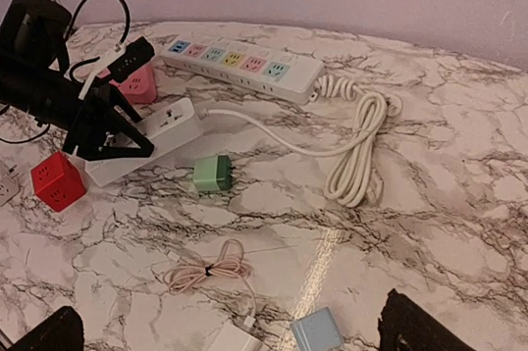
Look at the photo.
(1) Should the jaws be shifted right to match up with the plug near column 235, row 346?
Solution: yes
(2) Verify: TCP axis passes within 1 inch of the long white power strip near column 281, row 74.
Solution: no
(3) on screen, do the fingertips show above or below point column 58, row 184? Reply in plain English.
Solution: The fingertips appear below point column 58, row 184 in the image.
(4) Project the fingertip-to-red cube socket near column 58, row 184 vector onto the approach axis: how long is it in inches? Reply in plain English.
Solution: It's 13.1 inches.
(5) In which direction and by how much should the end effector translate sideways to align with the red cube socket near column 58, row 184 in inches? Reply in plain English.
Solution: Roughly 9.5 inches to the left for the red cube socket near column 58, row 184.
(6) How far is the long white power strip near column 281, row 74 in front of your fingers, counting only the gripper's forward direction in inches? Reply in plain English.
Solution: About 17.3 inches along the axis.
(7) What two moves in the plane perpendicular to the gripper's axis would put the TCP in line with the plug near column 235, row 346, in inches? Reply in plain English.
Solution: To line the gripper up with the plug near column 235, row 346 in its own frame, it should move 0.4 inches to the right and 8.1 inches down.
